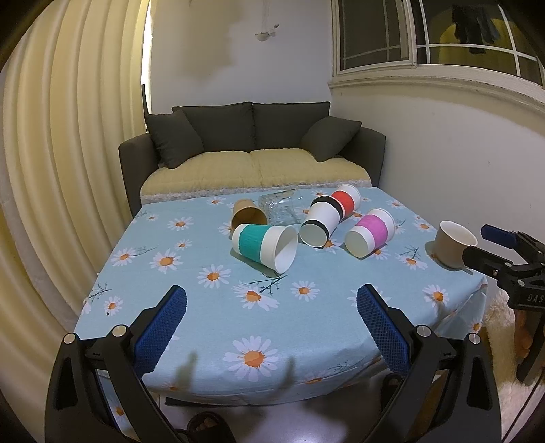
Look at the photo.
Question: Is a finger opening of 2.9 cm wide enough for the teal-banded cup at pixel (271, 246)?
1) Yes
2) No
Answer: 2) No

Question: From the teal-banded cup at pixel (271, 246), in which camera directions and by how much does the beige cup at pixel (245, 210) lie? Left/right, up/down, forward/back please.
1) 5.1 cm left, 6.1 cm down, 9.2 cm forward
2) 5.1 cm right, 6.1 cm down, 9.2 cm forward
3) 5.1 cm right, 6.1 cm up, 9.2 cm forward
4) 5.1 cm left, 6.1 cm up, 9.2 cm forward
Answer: 4) 5.1 cm left, 6.1 cm up, 9.2 cm forward

